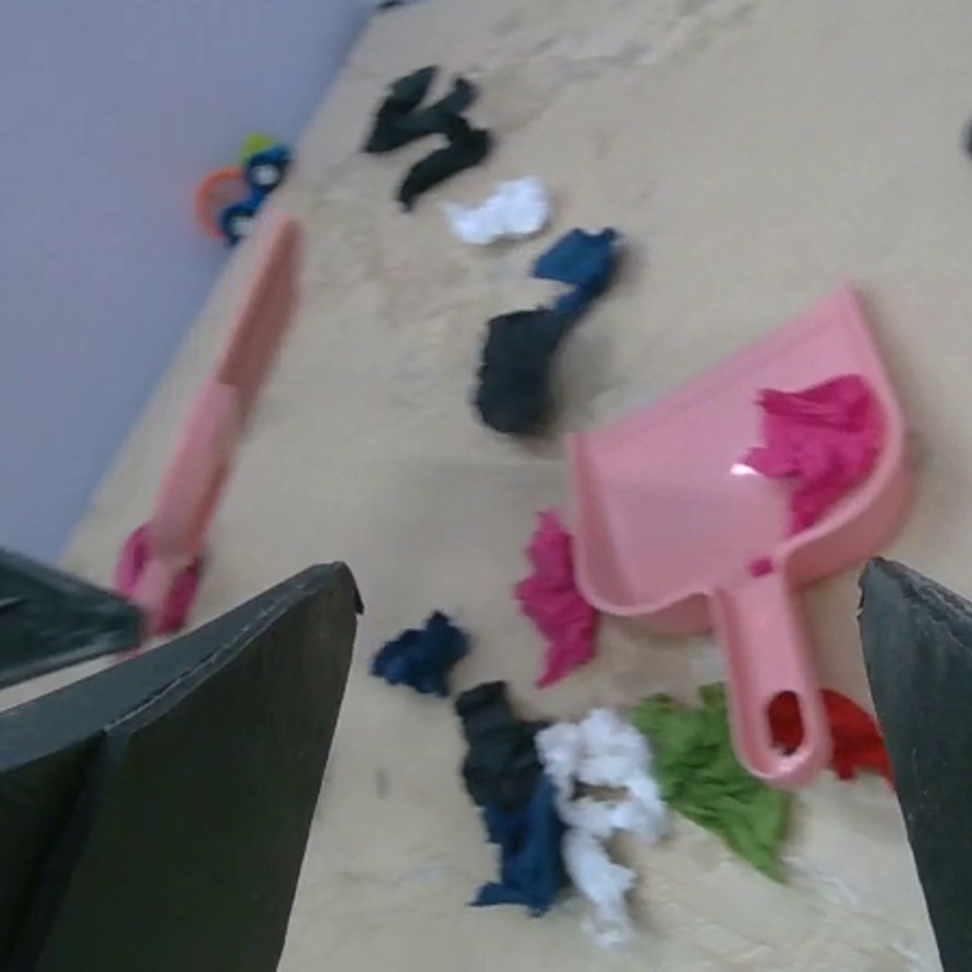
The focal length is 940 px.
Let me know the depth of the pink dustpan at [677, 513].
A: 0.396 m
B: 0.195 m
A
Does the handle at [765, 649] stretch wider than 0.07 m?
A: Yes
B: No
B
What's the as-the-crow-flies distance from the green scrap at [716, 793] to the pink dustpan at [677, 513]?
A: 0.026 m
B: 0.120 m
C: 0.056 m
B
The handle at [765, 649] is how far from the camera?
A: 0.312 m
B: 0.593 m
A
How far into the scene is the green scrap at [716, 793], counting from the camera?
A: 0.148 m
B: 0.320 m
B
